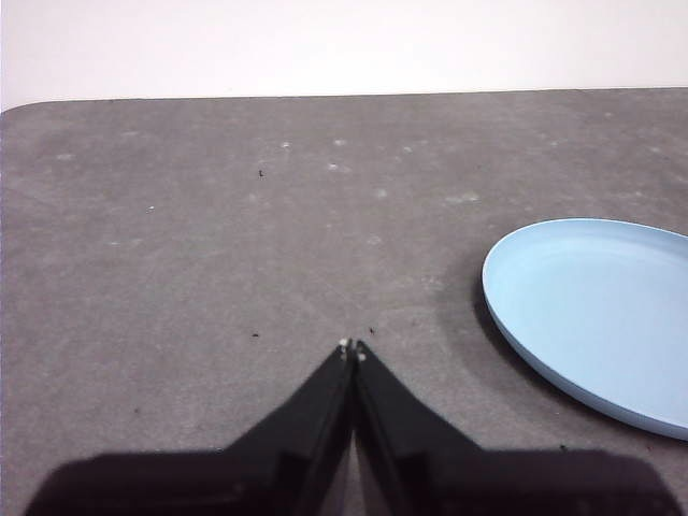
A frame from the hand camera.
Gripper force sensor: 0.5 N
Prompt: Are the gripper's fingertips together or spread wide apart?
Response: The fingertips are together, or very nearly so.

Prompt: I need to know which of the spot at (610, 28) and the plate at (591, 316) is farther from the camera.
Response: The spot at (610, 28).

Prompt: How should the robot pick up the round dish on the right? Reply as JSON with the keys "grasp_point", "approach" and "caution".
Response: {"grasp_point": "the raised rim", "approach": "open the fingers, move over the near edge and close with one finger on each side of the rim", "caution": "grip firmly enough to stop it tilting, and keep it level while lifting"}

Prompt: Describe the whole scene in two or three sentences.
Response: A light blue plate sits at the right side of a brownish-grey, speckled surface, partly cut off by the edge of the photo. Dark gripper fingers reach in from the bottom, and a plain pale wall or background is visible at the top. The rest of the surface is bare apart from a few small specks and marks.

Prompt: Can you estimate how far the spot at (610, 28) is from the plate at (591, 316)?
Response: 64.2 centimeters.

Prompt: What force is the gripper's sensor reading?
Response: The gripper force sensor reads 0.5 N.

